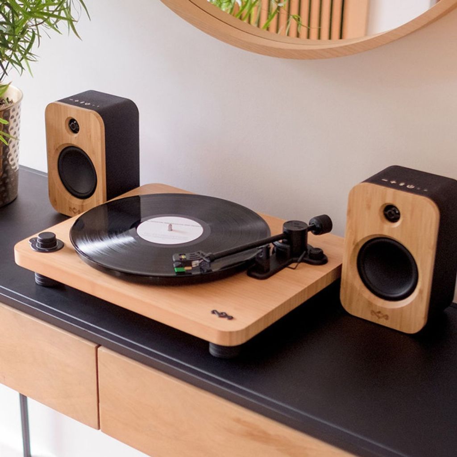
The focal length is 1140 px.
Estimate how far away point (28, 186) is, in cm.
214.7
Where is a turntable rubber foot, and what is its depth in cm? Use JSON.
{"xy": [224, 351], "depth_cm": 156.0}
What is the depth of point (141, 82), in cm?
205.2
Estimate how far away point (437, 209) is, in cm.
153.1
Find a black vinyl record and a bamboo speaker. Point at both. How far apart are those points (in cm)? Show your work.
Black vinyl record: at (166, 235), depth ≈ 170.4 cm
Bamboo speaker: at (91, 150), depth ≈ 188.7 cm
Gap across the image ≈ 19.5 cm
Depth gap = 188.7 − 170.4 = 18.3 cm
Total distance = √(gap across the image² + depth gap²) = √(19.5² + 18.3²) = 26.7 cm
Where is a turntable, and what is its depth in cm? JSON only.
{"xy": [188, 262], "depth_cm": 159.8}
